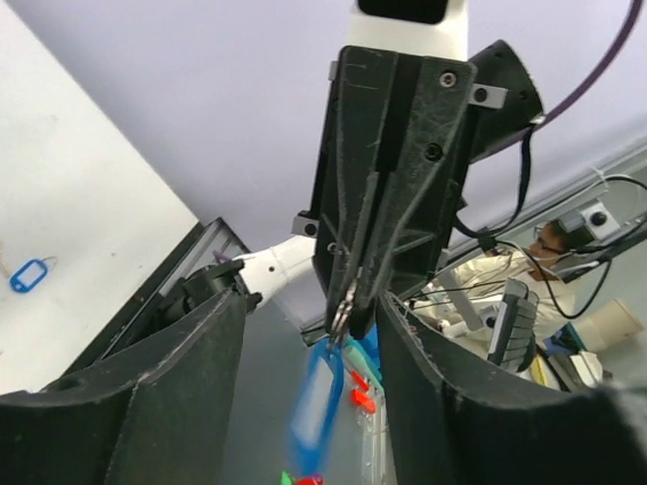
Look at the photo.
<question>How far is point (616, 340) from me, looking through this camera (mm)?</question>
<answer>2659</answer>
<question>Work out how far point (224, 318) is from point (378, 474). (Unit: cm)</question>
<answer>85.6</answer>
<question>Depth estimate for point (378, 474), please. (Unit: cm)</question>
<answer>85.6</answer>
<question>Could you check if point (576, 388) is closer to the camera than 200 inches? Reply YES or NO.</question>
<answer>YES.</answer>
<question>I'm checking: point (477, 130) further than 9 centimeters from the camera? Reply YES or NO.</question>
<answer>YES.</answer>
